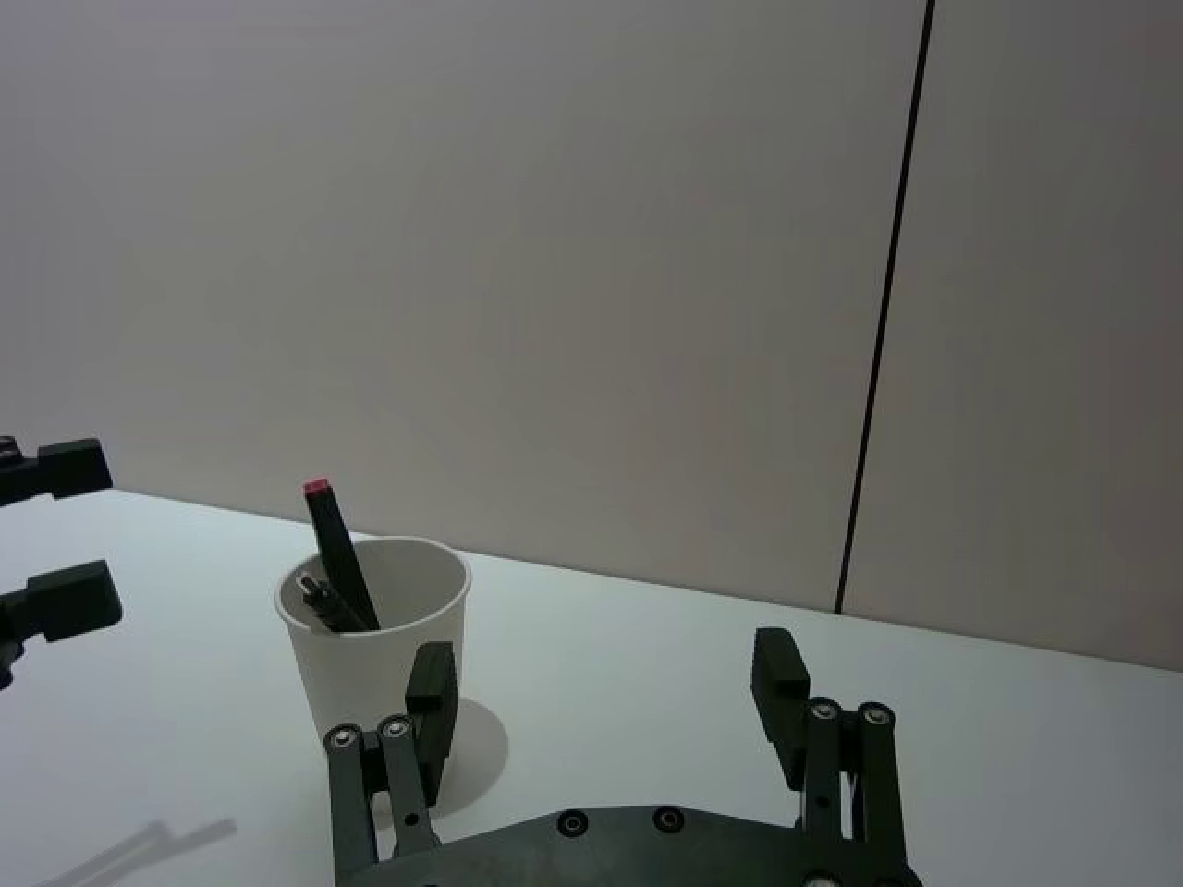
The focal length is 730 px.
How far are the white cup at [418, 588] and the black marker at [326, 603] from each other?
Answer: 0.068 metres
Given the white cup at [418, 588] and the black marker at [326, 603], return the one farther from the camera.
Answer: the white cup
